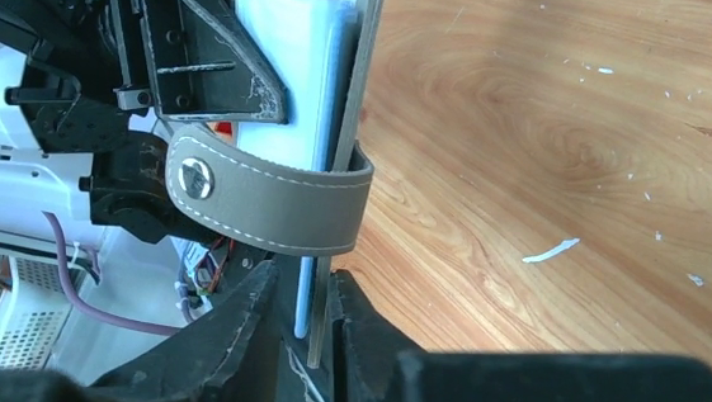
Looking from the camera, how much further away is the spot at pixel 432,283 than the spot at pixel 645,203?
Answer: Depth difference is 81 mm.
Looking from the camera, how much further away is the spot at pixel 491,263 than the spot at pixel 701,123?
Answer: Depth difference is 61 mm.
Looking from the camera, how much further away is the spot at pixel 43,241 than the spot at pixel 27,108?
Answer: Depth difference is 431 mm.
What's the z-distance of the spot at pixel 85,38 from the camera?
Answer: Looks like 312 mm.
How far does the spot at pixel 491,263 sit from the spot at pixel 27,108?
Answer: About 309 mm.
